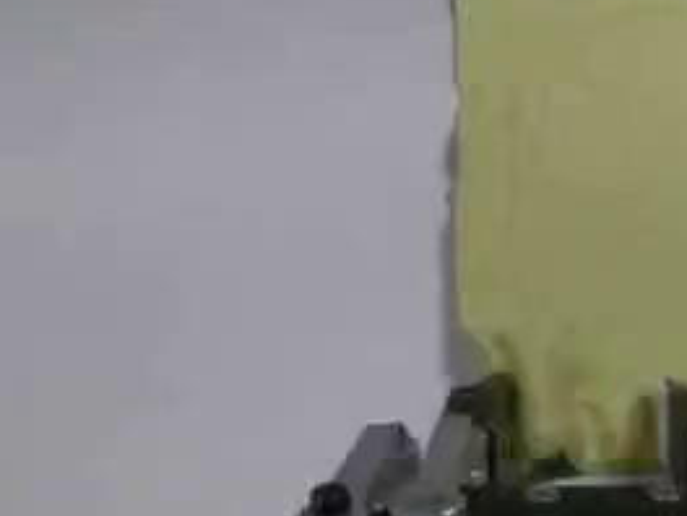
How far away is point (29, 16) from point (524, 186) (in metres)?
0.32

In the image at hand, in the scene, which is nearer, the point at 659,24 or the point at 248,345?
the point at 248,345

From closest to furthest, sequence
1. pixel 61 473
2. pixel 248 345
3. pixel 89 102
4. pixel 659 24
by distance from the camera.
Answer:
pixel 61 473 < pixel 248 345 < pixel 89 102 < pixel 659 24

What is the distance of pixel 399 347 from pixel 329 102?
7.03 inches

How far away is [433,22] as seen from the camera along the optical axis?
49.7 centimetres

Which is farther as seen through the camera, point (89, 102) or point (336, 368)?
point (89, 102)

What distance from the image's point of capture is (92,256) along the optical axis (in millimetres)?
309

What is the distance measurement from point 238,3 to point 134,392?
0.34 meters

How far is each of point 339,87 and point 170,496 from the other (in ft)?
0.82

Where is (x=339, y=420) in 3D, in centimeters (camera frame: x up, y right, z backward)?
(-4.3, 0.0, -23.6)

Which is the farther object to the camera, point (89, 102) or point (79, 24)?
point (79, 24)

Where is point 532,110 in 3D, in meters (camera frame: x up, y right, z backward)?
(0.068, 0.087, -0.387)

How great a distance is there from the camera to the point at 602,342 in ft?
0.83

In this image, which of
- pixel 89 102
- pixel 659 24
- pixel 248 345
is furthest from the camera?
pixel 659 24

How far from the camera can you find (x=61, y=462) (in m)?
0.23

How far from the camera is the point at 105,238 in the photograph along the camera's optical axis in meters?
0.32

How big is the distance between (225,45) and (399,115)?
12.8 cm

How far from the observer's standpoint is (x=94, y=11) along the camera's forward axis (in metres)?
0.52

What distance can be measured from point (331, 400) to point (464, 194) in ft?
0.38

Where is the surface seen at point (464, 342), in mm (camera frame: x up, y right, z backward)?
(-25, 37, -259)

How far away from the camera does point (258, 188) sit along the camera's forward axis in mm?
343

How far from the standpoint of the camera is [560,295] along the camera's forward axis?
272 mm

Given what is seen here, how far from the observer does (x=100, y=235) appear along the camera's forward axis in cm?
32.0
